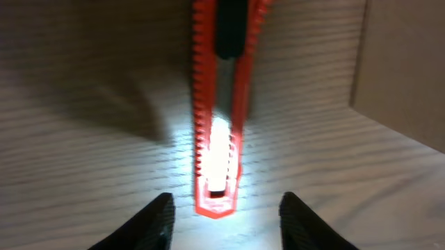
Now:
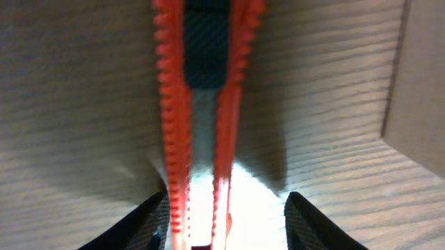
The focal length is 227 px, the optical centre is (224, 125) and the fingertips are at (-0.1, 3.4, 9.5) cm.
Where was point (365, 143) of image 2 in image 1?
[338, 110]
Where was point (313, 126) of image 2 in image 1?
[300, 94]
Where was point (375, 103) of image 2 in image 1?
[345, 78]
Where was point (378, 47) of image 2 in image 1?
[347, 35]
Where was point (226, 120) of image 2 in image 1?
[239, 82]
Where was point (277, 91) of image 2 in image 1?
[274, 64]
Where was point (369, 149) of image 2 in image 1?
[341, 115]
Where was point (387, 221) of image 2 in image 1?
[354, 177]
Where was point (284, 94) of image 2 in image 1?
[279, 67]
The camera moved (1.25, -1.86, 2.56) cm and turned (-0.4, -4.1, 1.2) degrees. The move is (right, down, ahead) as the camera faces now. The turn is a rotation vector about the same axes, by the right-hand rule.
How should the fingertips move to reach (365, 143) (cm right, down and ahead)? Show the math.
In image 1: (338, 110)
Lens distortion: small
Without the rotation = (338, 110) rotated by (0.4, 4.1, -1.2) degrees = (359, 105)
Parallax in y = 105 - 143 = -38 px
Pixels from centre = 105 - 125 = -20 px
Depth = (focal length × move down - pixels from centre × move ahead) / parallax = (227 × (-1.86) - (-20) × 2.56) / (-38) = (-422.22 - (-51.2)) / (-38) = -371.02 / (-38) = 9.8 cm
Right of the camera = (x - centre x) × depth / focal length = (365 - 224) × 9.8 / 227 = 6.1 cm
Down from the camera = (y - centre y) × depth / focal length = (143 - 125) × 9.8 / 227 = 0.8 cm
From the fingertips = (right, down, depth) - fingertips = (6.1, 0.8, 9.8) - (-0.1, 3.4, 9.5) = (6.2, -2.6, 0.3) cm
Would the fingertips close on that exact spot? no
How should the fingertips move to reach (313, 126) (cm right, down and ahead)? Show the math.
In image 1: (300, 94)
Lens distortion: small
Without the rotation = (300, 94) rotated by (0.4, 4.1, -1.2) degrees = (318, 90)
Parallax in y = 90 - 126 = -36 px
Pixels from centre = 90 - 125 = -35 px
Depth = (focal length × move down - pixels from centre × move ahead) / parallax = (227 × (-1.86) - (-35) × 2.56) / (-36) = (-422.22 - (-89.6)) / (-36) = -332.62 / (-36) = 9.2 cm
Right of the camera = (x - centre x) × depth / focal length = (313 - 224) × 9.2 / 227 = 3.6 cm
Down from the camera = (y - centre y) × depth / focal length = (126 - 125) × 9.2 / 227 = 0.0 cm
From the fingertips = (right, down, depth) - fingertips = (3.6, 0.0, 9.2) - (-0.1, 3.4, 9.5) = (3.7, -3.4, -0.3) cm
Would the fingertips close on that exact spot? no
